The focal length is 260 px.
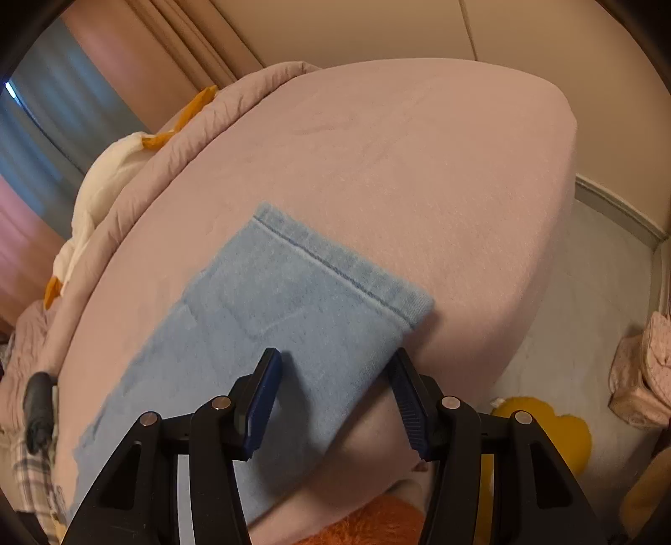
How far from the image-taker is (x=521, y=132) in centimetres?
13.9

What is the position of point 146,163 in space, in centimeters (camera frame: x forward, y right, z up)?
(52.0, -52.1, 34.8)

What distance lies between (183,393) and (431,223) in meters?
0.192

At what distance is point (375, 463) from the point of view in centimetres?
9.7

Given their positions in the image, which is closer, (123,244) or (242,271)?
(242,271)

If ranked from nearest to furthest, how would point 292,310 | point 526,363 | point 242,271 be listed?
point 292,310, point 242,271, point 526,363

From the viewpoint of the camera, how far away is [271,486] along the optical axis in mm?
97

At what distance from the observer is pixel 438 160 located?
0.156m

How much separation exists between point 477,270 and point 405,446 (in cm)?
8.9

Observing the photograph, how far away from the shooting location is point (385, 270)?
13.2 cm

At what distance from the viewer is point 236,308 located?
0.507 feet

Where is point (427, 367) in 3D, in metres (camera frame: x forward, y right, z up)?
(0.107, 0.042, -0.036)

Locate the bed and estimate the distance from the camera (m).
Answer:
[420, 147], 0.170 m

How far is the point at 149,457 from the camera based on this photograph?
4.6 centimetres

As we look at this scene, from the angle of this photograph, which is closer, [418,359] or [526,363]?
[418,359]

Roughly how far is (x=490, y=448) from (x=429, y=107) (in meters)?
0.269

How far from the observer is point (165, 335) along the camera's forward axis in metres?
0.180

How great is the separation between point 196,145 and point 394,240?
592mm
